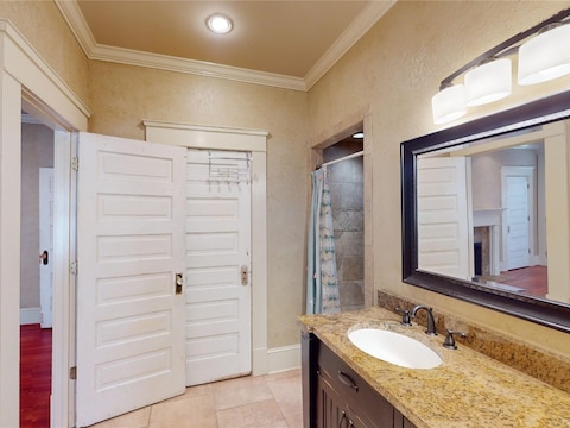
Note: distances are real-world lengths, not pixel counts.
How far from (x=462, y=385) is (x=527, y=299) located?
404 millimetres

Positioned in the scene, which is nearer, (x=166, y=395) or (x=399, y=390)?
(x=399, y=390)

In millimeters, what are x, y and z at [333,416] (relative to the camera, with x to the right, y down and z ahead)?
(214, 918, 1312)

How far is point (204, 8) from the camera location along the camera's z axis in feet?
5.90

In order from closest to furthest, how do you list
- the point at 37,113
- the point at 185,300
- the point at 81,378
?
the point at 37,113
the point at 81,378
the point at 185,300

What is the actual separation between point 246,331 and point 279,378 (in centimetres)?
51

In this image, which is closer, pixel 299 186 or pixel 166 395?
pixel 166 395

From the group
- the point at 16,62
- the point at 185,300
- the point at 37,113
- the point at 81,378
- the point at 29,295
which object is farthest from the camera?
the point at 29,295

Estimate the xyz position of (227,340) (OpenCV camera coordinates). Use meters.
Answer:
(-0.52, 1.12, 2.54)

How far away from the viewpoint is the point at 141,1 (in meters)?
1.72

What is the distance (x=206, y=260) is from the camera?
247 cm

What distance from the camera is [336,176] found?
300cm

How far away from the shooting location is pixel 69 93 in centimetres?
175

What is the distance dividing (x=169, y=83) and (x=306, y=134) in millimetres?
1302

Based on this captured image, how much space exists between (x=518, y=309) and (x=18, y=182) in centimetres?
213

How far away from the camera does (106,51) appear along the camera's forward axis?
2.18 meters

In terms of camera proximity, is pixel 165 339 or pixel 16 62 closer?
pixel 16 62

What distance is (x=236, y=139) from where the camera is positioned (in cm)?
255

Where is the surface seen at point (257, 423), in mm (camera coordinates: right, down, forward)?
(-198, 1438, 1967)

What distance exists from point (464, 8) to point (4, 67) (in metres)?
1.94

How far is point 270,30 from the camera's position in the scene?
2.02 meters

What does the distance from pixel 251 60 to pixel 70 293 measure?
219 cm

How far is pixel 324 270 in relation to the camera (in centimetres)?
256
